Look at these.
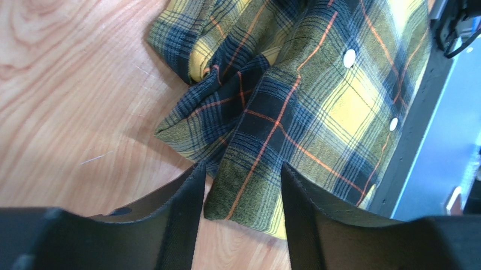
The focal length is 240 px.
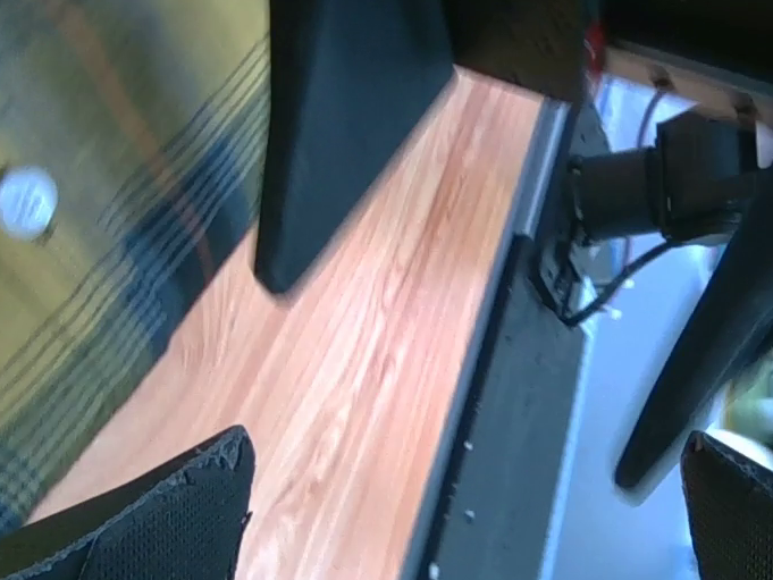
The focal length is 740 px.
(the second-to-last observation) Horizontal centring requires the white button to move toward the left.
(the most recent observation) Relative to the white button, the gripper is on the right.
